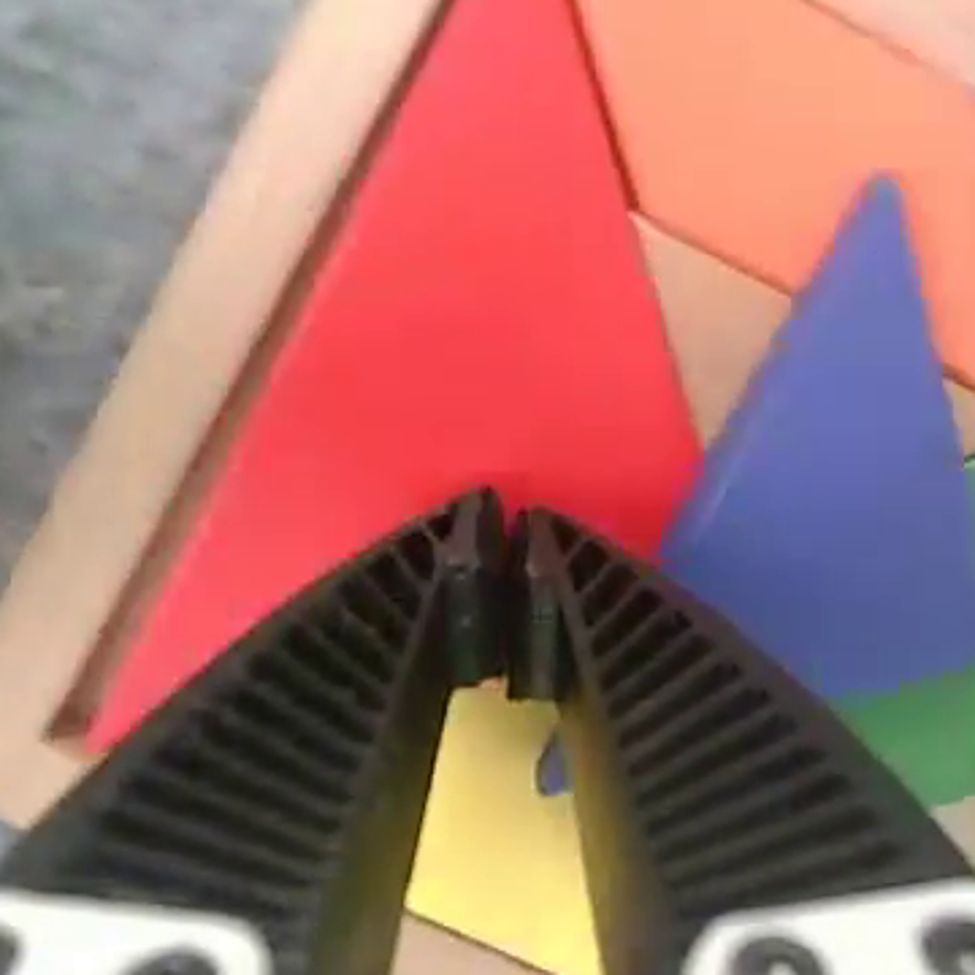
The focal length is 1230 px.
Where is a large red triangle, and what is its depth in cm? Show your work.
Pixel: (475, 342)
Endpoints: (302, 313), (678, 500)
Size in the image = √((678 - 302)² + (500 - 313)²) = 420 px
Physical size ≈ 4.3 cm
Distance from the camera = focal length × physical size / size in the image = 1230 × 4.3 / 420 = 12.6 cm
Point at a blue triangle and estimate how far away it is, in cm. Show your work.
Pixel: (830, 529)
Endpoints: (697, 482), (952, 420)
Size in the image = √((952 - 697)² + (482 - 420)²) = 262 px
Physical size ≈ 2.7 cm
Distance from the camera = focal length × physical size / size in the image = 1230 × 2.7 / 262 = 12.7 cm
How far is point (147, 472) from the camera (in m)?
0.128
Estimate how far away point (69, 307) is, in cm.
13.1
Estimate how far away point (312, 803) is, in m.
0.087
